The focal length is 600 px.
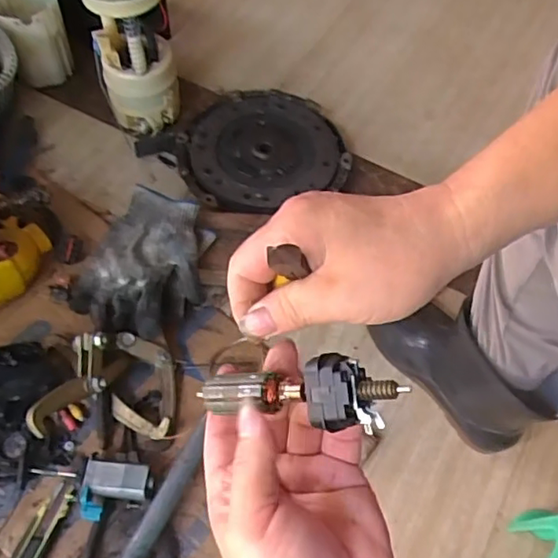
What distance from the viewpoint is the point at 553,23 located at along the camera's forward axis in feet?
3.548

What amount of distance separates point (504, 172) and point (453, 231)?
0.036 m

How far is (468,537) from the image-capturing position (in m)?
0.662

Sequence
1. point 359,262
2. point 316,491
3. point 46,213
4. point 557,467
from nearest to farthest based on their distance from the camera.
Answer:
point 359,262
point 316,491
point 557,467
point 46,213

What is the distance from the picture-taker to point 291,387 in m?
0.299

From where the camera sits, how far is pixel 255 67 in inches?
42.69

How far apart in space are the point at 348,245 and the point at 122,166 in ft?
2.372

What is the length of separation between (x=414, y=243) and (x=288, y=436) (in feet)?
0.422

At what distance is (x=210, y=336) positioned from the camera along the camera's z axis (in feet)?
2.498

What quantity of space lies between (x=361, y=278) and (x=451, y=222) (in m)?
0.049

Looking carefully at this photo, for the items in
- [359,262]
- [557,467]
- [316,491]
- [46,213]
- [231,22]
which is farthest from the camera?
[231,22]

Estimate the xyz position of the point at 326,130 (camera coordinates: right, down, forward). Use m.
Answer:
(0.073, -0.225, 0.927)

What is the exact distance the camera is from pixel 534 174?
0.279 metres

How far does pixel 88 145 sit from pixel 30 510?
55.3 cm

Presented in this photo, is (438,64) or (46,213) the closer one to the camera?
(46,213)

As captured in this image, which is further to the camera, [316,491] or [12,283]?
[12,283]

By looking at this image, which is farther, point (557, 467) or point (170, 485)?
point (557, 467)

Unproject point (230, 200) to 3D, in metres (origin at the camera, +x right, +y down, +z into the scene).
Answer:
(-0.068, -0.111, 0.853)

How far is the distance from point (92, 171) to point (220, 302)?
1.028 ft

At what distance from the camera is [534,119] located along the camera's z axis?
11.29 inches

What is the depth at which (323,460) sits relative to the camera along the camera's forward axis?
0.313 metres

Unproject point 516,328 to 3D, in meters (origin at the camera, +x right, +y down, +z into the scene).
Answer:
(0.216, 0.045, 0.540)

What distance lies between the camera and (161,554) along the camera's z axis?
0.622 m
